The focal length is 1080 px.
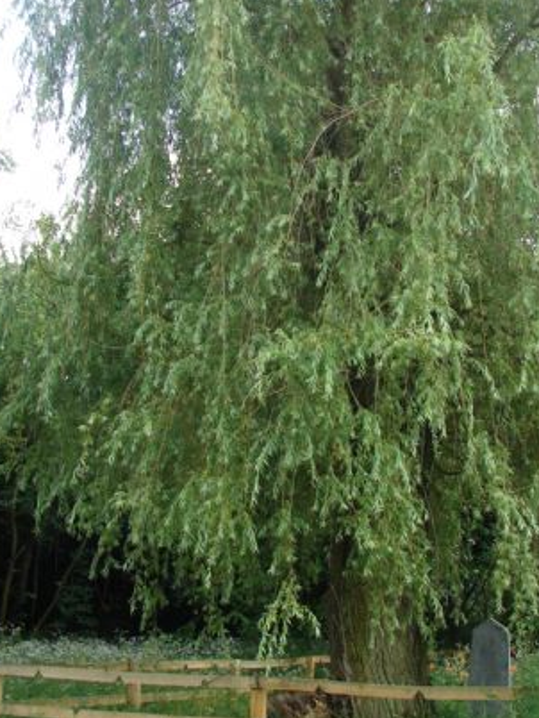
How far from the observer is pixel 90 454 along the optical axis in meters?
8.90

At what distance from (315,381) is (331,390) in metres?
0.12

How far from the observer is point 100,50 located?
28.1 feet

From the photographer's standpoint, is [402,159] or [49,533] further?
[49,533]

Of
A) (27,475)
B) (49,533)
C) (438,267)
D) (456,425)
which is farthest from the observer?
(49,533)

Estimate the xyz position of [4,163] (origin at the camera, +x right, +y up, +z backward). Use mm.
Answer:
(-5010, 3694, -20193)

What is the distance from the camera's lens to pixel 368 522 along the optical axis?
7.09 meters

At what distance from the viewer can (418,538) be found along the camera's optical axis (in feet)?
25.2

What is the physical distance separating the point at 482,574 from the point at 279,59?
5.86 meters

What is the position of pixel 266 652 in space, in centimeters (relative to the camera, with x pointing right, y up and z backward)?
(-2, -218, -813)

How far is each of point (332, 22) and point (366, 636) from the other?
4871mm

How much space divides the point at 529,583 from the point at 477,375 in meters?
1.61

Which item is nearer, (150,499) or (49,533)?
(150,499)

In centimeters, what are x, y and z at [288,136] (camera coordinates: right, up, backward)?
(14, 161, -772)

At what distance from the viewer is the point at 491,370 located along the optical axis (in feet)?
25.8

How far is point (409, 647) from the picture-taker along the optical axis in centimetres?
888

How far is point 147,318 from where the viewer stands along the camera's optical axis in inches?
311

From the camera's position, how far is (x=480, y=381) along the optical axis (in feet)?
26.4

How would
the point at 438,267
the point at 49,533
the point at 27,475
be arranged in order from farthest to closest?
the point at 49,533 → the point at 27,475 → the point at 438,267

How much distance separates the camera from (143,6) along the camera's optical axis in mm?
8415

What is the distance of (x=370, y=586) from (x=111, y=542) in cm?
198

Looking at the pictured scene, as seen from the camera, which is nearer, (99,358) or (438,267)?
(438,267)

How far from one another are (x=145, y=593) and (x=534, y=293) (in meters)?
3.80
